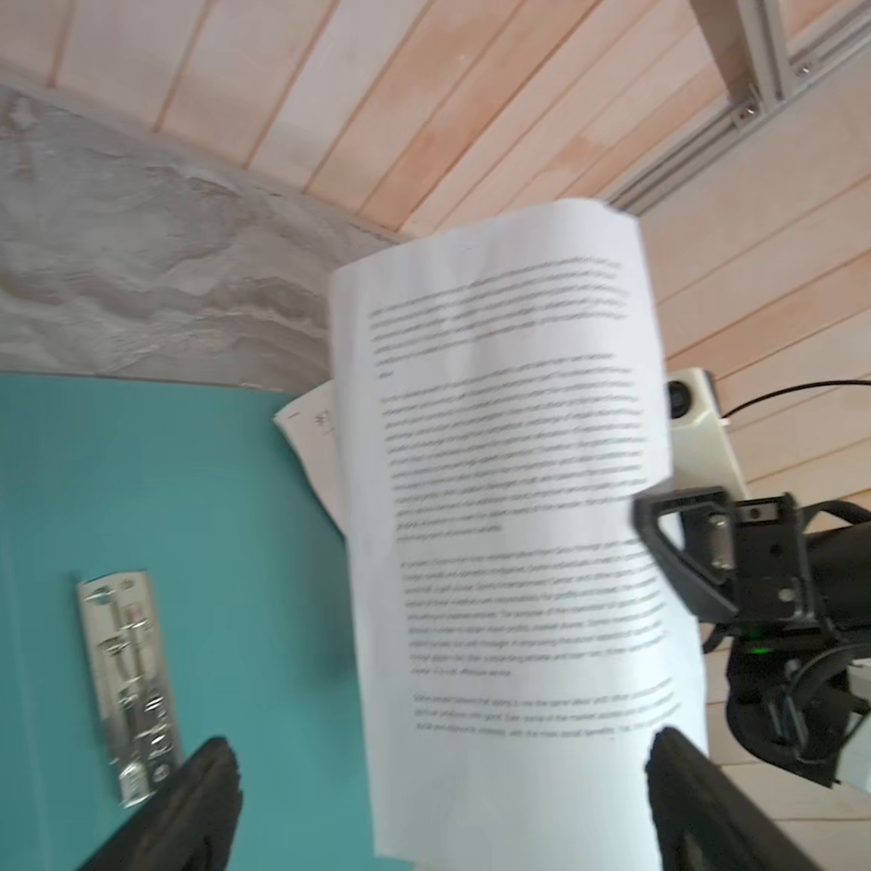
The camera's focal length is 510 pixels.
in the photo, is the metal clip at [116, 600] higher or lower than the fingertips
higher
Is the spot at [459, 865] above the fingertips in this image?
no
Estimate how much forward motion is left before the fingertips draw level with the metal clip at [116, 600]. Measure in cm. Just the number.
14.1
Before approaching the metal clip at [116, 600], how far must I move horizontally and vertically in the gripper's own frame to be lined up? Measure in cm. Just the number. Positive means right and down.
(-16.2, 8.2)
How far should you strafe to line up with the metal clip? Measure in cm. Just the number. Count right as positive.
-16.2
